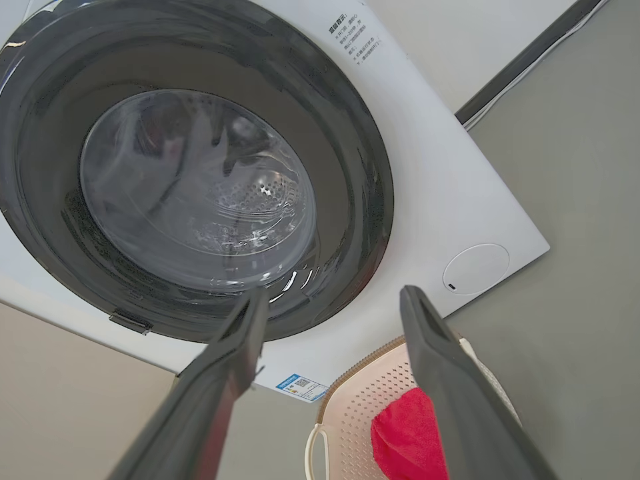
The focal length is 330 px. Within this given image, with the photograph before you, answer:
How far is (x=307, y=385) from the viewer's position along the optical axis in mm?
731

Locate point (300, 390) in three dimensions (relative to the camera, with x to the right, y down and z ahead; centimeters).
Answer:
(-4.4, 34.2, 74.5)

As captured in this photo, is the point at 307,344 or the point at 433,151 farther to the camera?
the point at 307,344

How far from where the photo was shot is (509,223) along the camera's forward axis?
462 mm

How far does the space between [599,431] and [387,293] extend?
0.314 metres

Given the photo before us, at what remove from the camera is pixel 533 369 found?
45.7cm

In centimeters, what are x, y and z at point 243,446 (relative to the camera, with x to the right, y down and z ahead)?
(-21.1, 56.8, 89.9)

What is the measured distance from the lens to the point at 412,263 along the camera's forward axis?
503mm

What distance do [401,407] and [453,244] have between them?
10.75 inches

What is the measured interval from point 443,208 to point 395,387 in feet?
1.023

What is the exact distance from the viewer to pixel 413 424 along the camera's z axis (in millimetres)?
487

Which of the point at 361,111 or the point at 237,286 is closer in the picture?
the point at 361,111

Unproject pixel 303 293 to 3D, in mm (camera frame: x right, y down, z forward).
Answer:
(-26, 83, 510)

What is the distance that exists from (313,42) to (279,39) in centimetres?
3.3

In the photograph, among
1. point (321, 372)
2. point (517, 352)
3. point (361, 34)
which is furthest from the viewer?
point (321, 372)

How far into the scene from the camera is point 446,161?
39.9 cm

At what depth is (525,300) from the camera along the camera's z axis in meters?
0.518

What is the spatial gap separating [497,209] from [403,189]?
0.471 feet

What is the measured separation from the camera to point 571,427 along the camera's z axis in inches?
15.28

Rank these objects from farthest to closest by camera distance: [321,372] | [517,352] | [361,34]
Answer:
1. [321,372]
2. [517,352]
3. [361,34]

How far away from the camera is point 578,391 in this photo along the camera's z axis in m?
0.403

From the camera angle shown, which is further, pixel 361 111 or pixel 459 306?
pixel 459 306

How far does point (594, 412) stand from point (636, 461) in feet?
0.198
